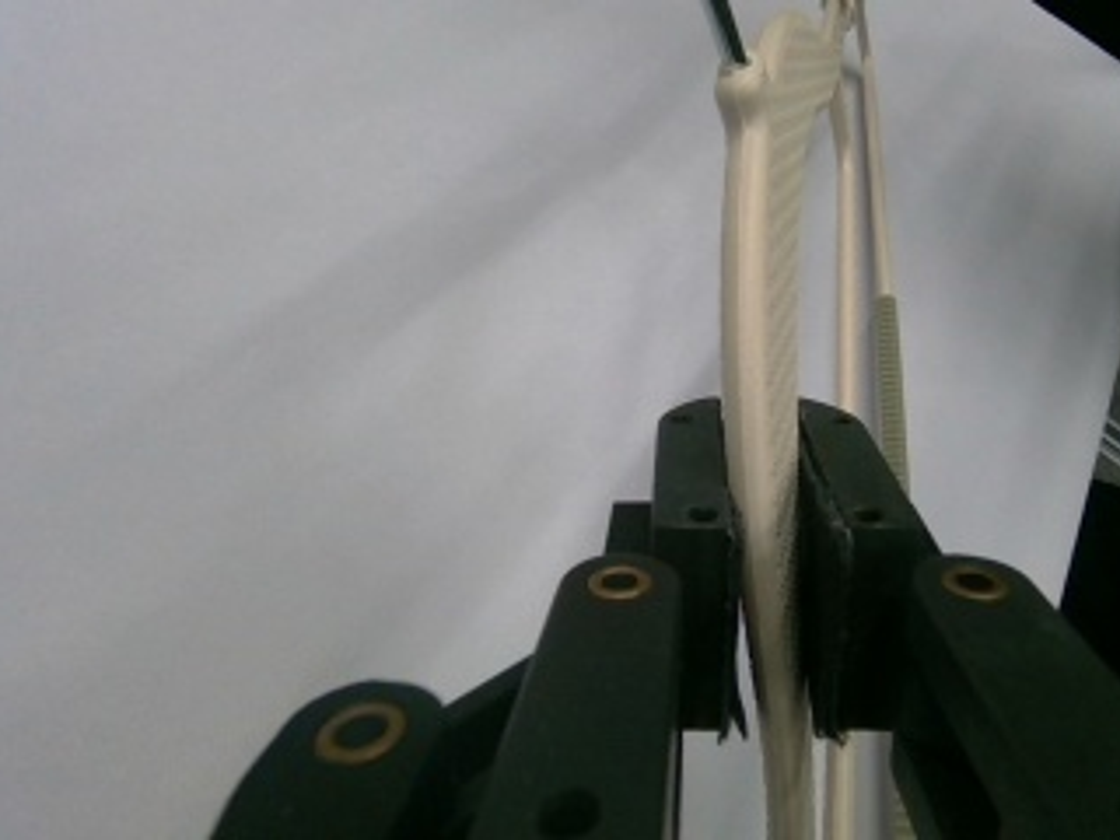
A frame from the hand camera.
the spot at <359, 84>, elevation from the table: 0.000 m
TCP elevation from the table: 0.056 m
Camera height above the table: 0.148 m
